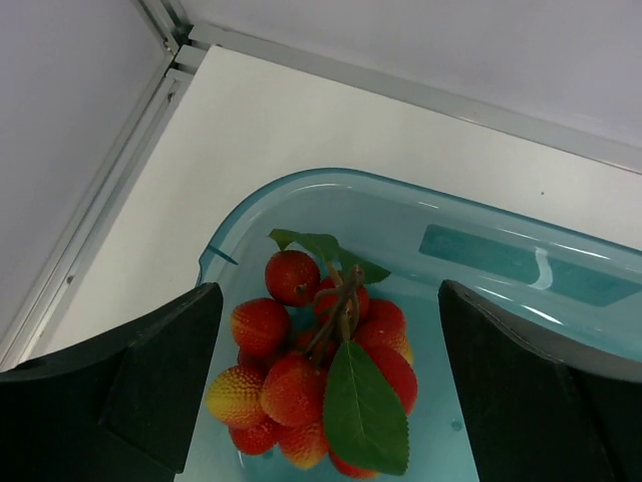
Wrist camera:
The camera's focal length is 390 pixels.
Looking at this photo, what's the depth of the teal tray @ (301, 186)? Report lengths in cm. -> About 24.1 cm.
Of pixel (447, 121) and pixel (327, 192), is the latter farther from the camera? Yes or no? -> No.
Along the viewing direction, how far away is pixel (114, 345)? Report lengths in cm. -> About 8.7 cm.
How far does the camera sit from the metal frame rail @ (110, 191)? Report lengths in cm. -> About 35.8 cm.
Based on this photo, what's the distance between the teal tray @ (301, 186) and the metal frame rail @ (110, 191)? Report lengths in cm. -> About 21.7 cm.
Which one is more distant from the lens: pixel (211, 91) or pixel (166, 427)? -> Pixel (211, 91).
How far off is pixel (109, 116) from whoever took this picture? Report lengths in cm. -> About 38.1 cm.
